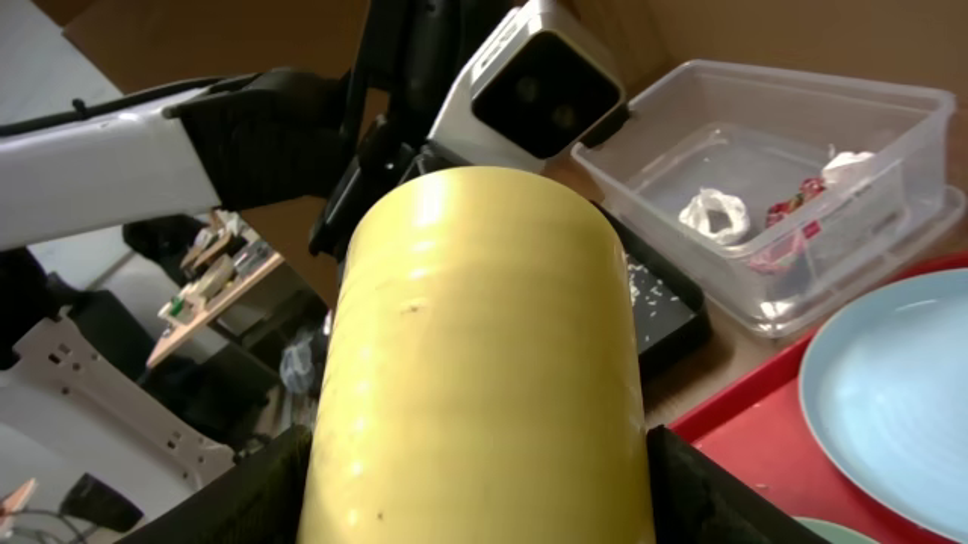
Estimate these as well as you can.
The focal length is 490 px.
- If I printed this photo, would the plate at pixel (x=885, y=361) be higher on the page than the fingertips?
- Yes.
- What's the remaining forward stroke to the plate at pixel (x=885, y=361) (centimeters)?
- Looking down the gripper's axis, the fingertips are behind the plate at pixel (x=885, y=361) by 20.5 cm.
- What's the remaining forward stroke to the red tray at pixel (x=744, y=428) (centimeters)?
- Looking down the gripper's axis, the fingertips are behind the red tray at pixel (x=744, y=428) by 20.7 cm.
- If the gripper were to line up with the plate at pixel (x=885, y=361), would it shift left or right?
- With respect to the fingers, the plate at pixel (x=885, y=361) is located on the right.
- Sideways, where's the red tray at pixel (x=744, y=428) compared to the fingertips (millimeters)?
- The left-right offset of the red tray at pixel (x=744, y=428) with respect to the end effector is 194 mm to the right.
